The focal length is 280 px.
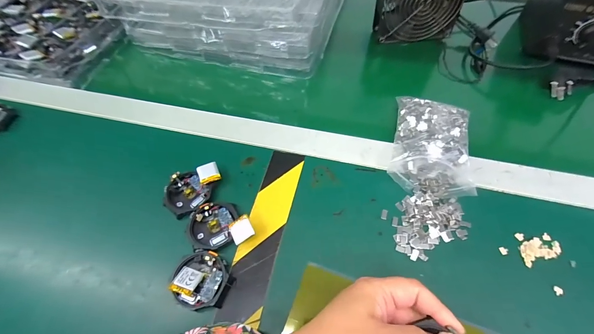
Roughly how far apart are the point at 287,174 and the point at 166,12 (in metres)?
0.297

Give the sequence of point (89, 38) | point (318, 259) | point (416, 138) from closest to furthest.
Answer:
point (318, 259) < point (416, 138) < point (89, 38)

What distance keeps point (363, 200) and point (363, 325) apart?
5.68 inches

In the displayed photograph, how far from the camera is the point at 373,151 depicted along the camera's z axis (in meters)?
0.338

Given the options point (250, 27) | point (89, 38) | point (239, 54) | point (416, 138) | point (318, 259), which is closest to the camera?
point (318, 259)

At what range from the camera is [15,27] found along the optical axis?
48.4cm

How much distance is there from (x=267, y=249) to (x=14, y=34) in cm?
56.3

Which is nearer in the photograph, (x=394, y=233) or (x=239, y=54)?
(x=394, y=233)

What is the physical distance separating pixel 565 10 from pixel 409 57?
0.209 meters

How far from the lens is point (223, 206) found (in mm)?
299

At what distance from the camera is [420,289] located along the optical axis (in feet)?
0.684

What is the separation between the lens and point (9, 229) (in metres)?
0.430

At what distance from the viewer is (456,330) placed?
0.200 metres

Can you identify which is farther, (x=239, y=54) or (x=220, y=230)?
(x=239, y=54)

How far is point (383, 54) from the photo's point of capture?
1.702 ft

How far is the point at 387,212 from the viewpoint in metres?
0.296

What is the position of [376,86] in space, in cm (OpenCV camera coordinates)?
(15.7, -15.9, 55.9)

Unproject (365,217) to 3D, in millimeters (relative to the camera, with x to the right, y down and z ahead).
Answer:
(72, 52, 295)

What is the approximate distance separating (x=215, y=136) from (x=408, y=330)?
0.967 feet

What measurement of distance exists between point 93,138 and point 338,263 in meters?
0.461

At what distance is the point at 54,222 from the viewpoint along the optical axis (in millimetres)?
494

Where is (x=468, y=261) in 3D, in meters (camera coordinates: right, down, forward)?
(0.165, 0.091, 0.270)

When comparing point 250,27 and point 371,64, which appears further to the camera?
point 371,64
